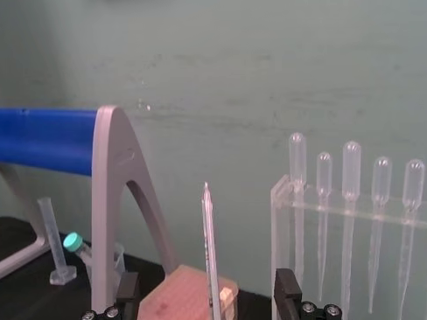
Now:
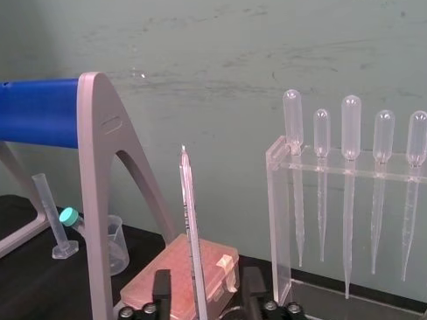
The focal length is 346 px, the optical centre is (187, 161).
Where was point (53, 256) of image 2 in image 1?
[51, 281]
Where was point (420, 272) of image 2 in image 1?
[413, 315]
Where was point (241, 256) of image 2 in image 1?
[241, 290]
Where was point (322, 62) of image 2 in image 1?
[321, 106]
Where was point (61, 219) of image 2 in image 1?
[65, 244]
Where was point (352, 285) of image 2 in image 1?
out of view
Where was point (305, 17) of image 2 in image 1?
[307, 63]
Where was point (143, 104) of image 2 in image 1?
[146, 135]
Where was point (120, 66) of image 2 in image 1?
[126, 97]
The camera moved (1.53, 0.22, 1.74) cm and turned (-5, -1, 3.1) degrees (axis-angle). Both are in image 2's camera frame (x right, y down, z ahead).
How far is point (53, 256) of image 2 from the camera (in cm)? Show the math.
In image 1: (51, 281)
Lens distortion: small
Corrected for the turn = (51, 281) rotated by (5, 1, -3.1) degrees = (67, 254)
Shift in x = 67 - 53 = 14 px
Pixels from centre = 67 - 187 = -120 px
Depth = (focal length * move right - pixels from centre * move ahead) / shift = (346 * 1.53 - (-120) * 1.74) / 14 = (529.38 - (-208.8)) / 14 = 738.18 / 14 = 52.7 cm
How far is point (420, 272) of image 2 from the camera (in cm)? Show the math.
In image 1: (413, 315)
Lens distortion: small
Corrected for the turn = (413, 315) rotated by (5, 1, -3.1) degrees = (421, 269)
Shift in y = 269 - 272 = -3 px, too small to triangulate
Depth ~ 59.8 cm
